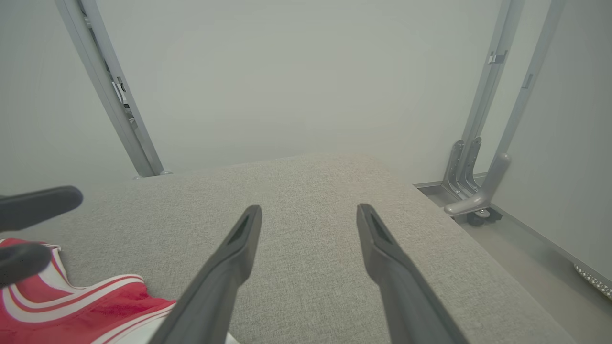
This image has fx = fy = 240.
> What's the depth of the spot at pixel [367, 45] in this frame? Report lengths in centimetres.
approx. 59.6 centimetres
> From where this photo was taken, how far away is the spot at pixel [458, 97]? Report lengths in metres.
approx. 0.709 metres
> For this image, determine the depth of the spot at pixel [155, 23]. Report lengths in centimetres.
approx. 50.6 centimetres
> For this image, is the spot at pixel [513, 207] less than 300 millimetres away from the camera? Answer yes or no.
no
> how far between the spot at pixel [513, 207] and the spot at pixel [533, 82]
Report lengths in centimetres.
approx. 32.9 centimetres
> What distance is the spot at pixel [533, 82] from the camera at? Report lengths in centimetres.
approx. 53.4 centimetres
